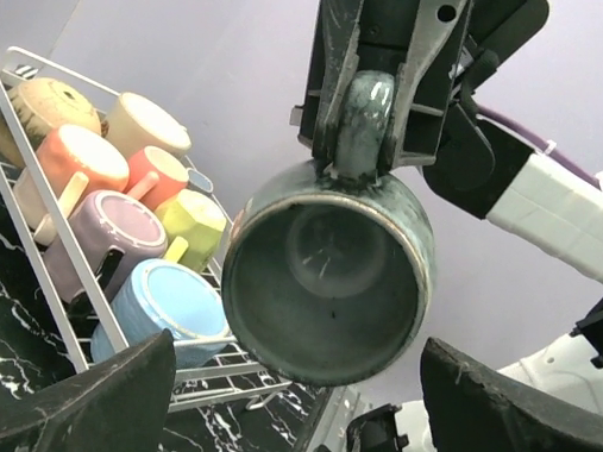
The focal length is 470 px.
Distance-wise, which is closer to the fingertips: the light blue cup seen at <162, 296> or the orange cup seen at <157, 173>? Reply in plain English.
The jaws are nearer to one of the light blue cup seen at <162, 296> and the orange cup seen at <157, 173>, namely the light blue cup.
